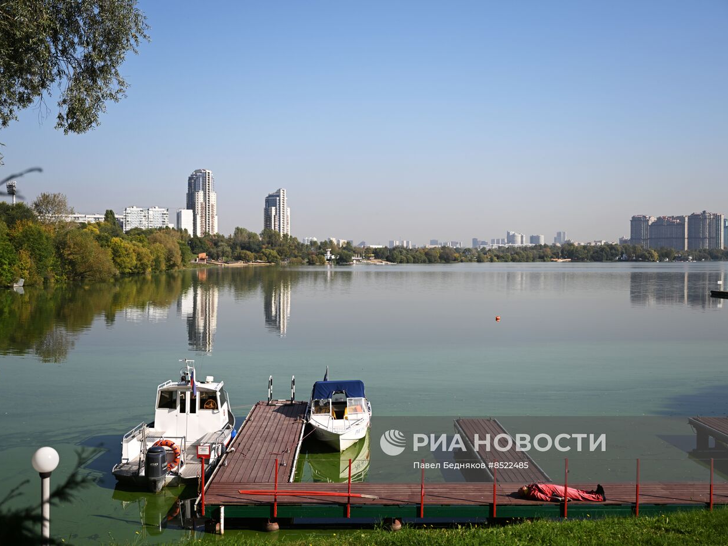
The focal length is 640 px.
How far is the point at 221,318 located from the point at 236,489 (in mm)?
39140

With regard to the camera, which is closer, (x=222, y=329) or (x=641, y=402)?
(x=641, y=402)

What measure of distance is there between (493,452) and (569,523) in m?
5.12

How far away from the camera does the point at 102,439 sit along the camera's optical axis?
63.7 ft

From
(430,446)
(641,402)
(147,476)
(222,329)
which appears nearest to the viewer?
(147,476)

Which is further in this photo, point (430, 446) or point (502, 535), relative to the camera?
point (430, 446)

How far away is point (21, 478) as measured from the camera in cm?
1602

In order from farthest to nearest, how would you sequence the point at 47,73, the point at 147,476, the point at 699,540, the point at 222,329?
the point at 222,329 → the point at 147,476 → the point at 47,73 → the point at 699,540

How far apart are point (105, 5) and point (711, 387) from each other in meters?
27.1

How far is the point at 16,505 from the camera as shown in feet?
45.4

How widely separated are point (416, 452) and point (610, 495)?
21.3 ft

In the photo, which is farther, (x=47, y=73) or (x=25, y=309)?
(x=25, y=309)

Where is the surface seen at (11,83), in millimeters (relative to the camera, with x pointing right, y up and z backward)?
(-6713, 3605, -12259)

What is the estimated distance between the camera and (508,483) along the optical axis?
1383cm

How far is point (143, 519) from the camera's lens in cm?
1400

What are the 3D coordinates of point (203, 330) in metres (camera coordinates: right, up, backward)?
(-11.00, -3.95, -44.09)

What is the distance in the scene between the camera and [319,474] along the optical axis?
56.0 feet

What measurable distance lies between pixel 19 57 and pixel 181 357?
2316 centimetres

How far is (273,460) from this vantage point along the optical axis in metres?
15.7

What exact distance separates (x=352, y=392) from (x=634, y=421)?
9.76m

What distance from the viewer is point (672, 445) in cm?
1914

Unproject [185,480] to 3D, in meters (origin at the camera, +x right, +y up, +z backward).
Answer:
(-4.39, -5.12, -15.80)

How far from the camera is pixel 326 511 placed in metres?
12.8
